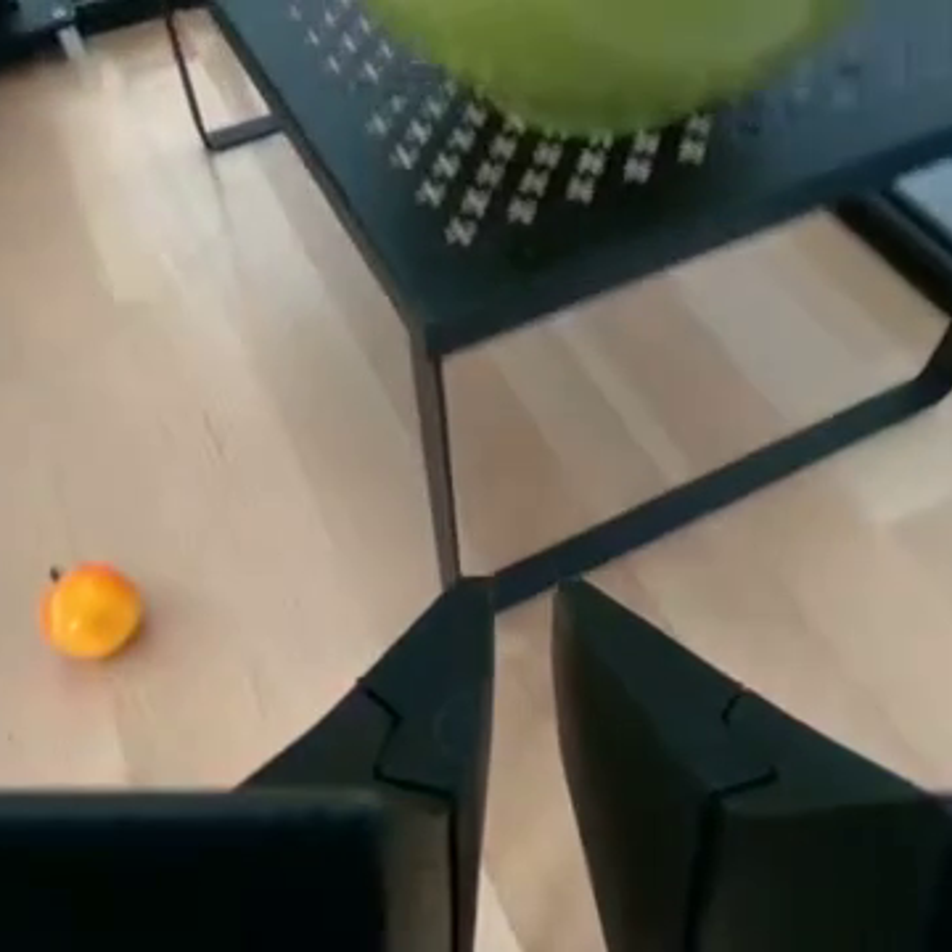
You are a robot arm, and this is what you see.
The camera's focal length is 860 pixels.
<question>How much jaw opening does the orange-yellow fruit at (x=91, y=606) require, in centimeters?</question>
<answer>3.2 cm</answer>
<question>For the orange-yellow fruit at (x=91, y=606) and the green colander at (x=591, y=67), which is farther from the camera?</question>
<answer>The orange-yellow fruit</answer>
